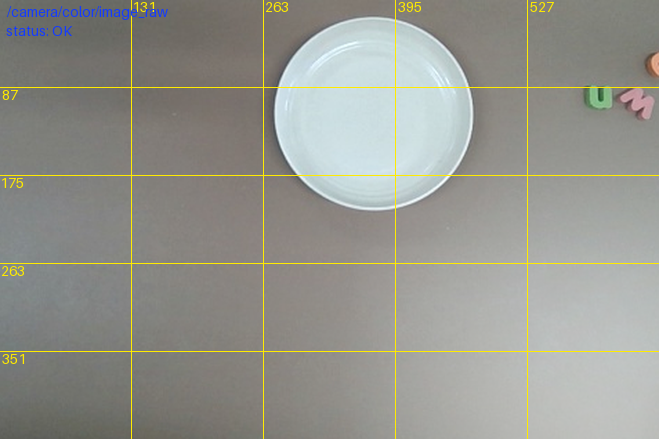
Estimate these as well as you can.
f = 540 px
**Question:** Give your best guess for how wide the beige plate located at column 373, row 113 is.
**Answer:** 20.0 centimeters

